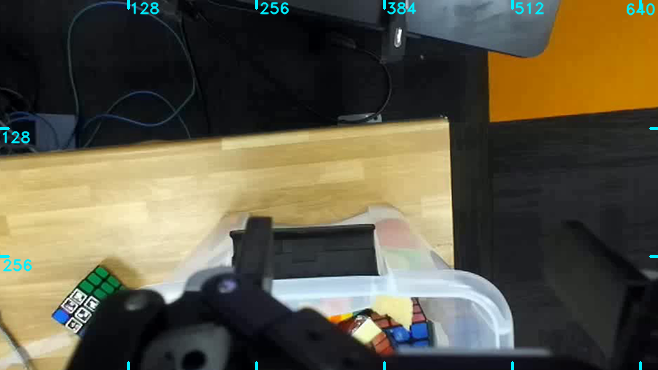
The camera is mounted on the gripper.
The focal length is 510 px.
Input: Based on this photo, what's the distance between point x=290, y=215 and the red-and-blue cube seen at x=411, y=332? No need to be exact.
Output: 20cm
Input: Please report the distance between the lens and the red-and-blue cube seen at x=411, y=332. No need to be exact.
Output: 53cm
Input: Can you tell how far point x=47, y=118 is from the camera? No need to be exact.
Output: 134cm
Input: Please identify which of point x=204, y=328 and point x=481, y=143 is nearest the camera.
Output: Point x=204, y=328
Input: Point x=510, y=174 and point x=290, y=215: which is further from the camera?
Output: Point x=510, y=174
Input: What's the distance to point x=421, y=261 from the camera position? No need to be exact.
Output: 40cm
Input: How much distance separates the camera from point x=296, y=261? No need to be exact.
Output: 38cm
